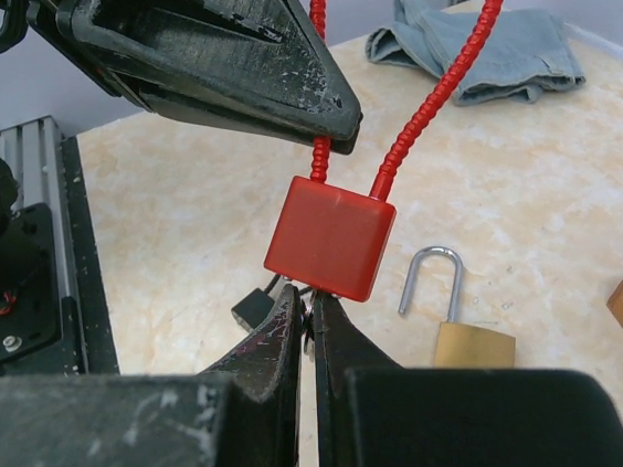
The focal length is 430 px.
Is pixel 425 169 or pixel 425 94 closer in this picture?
pixel 425 169

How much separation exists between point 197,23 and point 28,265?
1.269 ft

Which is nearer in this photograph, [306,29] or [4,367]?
[306,29]

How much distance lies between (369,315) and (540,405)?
33.9cm

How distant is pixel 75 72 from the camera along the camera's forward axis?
626mm

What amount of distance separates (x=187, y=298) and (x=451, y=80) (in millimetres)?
327

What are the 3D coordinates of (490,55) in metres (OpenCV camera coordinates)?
(0.228, -0.226, 0.542)

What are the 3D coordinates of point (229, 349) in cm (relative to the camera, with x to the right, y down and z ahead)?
(-6.8, 9.7, 36.1)

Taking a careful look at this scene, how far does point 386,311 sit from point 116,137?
17.48 inches

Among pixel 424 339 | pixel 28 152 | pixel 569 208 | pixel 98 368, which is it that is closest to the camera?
pixel 424 339

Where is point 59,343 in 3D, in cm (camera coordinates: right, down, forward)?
(-22.2, 9.7, 38.3)

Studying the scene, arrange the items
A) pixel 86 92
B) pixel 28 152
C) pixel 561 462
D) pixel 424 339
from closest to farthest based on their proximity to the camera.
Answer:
pixel 561 462
pixel 424 339
pixel 28 152
pixel 86 92

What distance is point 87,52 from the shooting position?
0.427 feet

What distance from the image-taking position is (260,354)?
0.287 ft

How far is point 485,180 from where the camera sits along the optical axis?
1.484ft

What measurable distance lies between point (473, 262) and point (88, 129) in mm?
605

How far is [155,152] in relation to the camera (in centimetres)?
55.8

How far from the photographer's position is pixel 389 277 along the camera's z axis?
1.271 ft

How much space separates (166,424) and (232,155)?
1.711 ft

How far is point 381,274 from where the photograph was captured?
0.391 meters

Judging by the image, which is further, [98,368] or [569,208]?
[569,208]

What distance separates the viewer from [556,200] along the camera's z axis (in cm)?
42.3

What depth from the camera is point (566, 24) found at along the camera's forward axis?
0.637m
